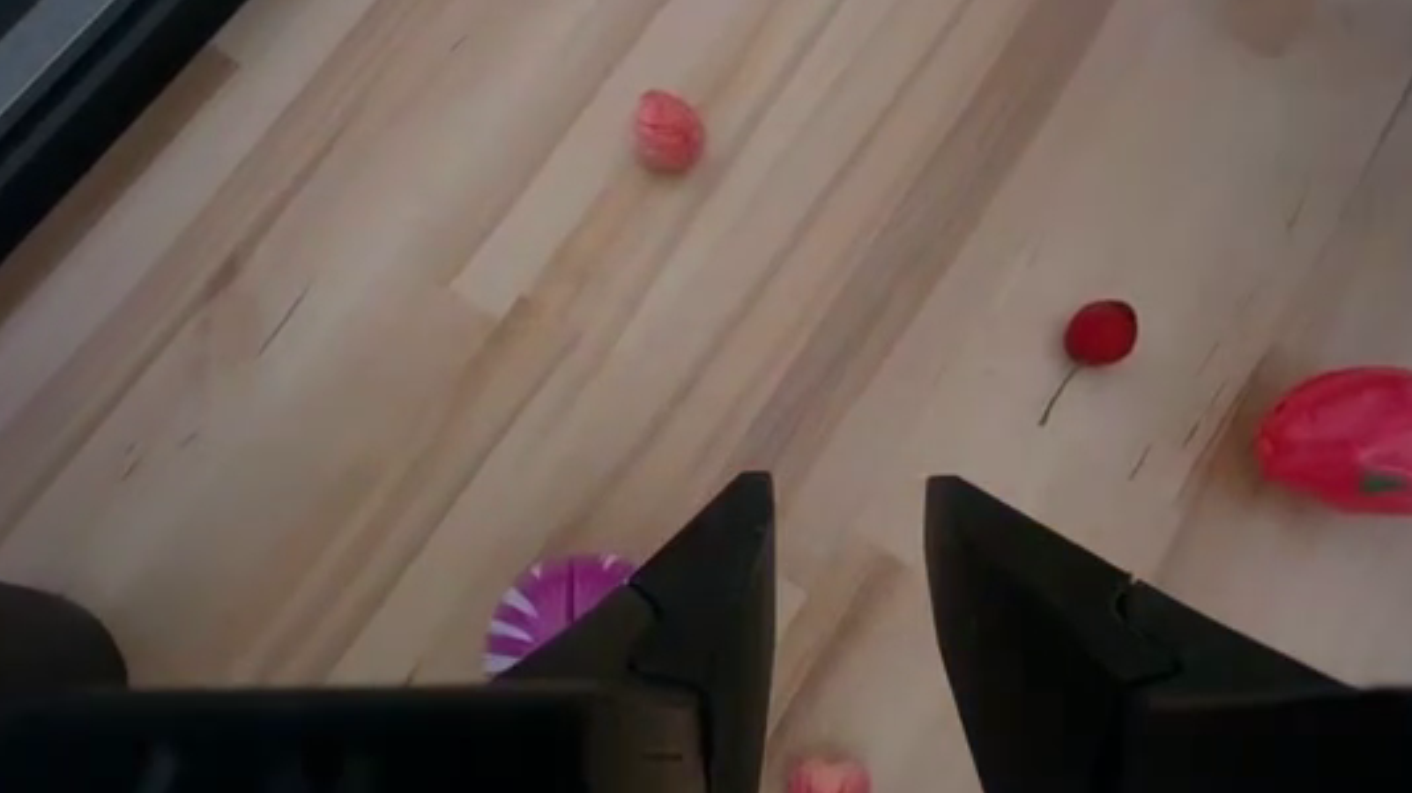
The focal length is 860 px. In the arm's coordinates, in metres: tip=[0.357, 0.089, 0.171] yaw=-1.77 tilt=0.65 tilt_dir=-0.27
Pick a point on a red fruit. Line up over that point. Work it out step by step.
Red fruit: pixel (1381, 440)
Spot straight below the gripper: (775, 594)
Error right in the image ~ 0.178 m
Error up in the image ~ 0.042 m
Image right, in the arm's axes = (cos(yaw), sin(yaw)) = (cos(-1.77), sin(-1.77)) = (-0.198, -0.980)
Image up, in the arm's axes = (-sin(yaw), cos(yaw)) = (0.980, -0.198)
Move = error right * image right + error up * image up = 0.178 * (-0.198, -0.980) + 0.042 * (0.980, -0.198) = (0.006, -0.183) m
Target = tip + move = (0.357, 0.089) + (0.006, -0.183) = (0.363, -0.094) m
Length of the move = sqrt(0.006**2 + (-0.183)**2) = 0.183 m
Lined up already (within 0.02 m)? 0.183 >= 0.02, so no
